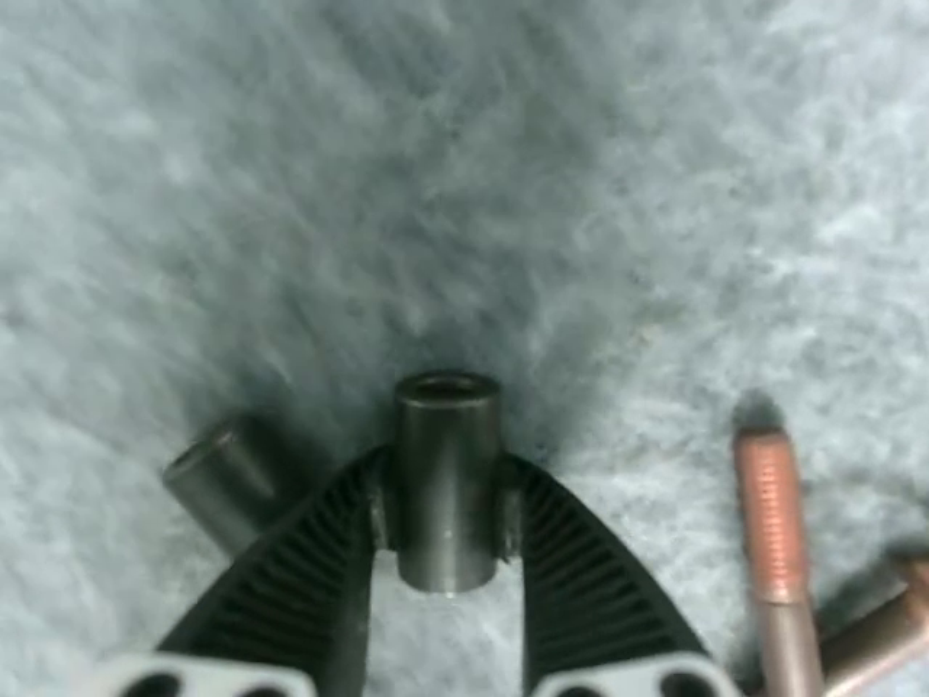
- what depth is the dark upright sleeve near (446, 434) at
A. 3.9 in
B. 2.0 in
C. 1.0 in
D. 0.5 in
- A. 3.9 in
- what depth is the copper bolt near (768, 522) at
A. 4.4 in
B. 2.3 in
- A. 4.4 in
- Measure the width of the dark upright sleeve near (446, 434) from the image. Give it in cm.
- 1.9 cm.
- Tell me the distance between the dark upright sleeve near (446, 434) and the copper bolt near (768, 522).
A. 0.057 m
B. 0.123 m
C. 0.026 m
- A. 0.057 m
